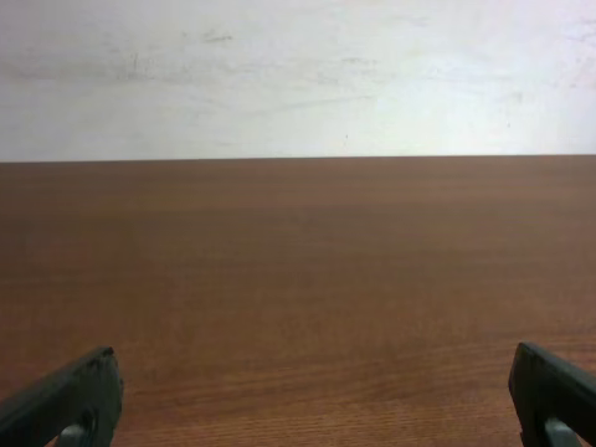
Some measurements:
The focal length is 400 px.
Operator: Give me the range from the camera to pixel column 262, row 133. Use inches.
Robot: 23.7
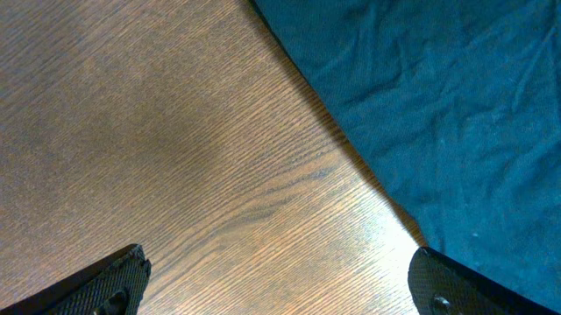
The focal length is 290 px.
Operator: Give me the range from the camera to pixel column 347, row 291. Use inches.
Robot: 8.4
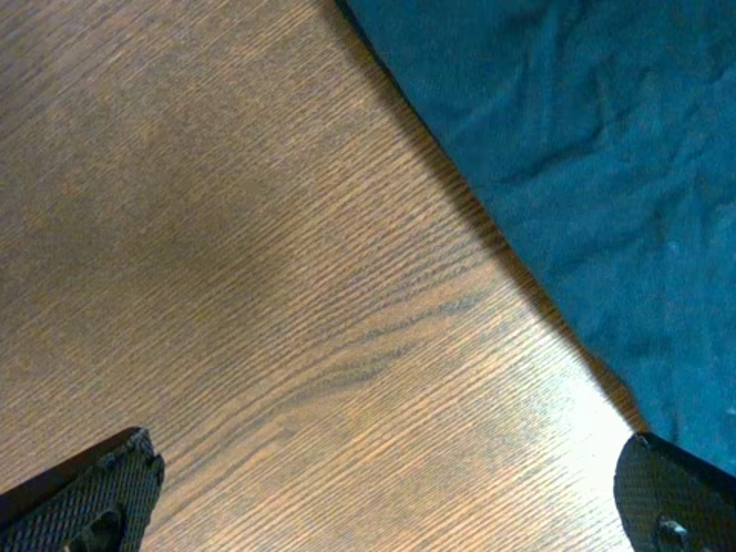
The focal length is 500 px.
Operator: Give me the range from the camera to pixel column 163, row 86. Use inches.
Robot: 8.3
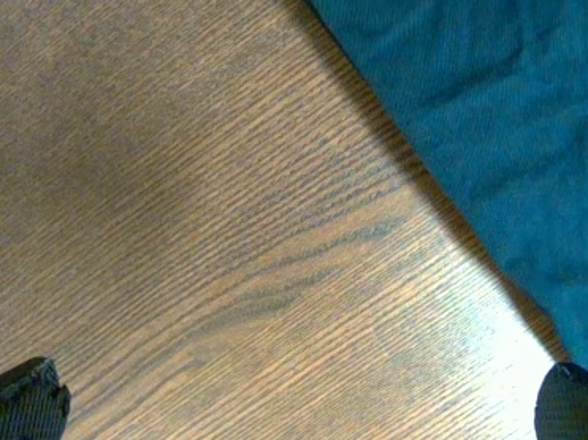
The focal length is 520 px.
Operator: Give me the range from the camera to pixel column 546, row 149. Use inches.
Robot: 7.4
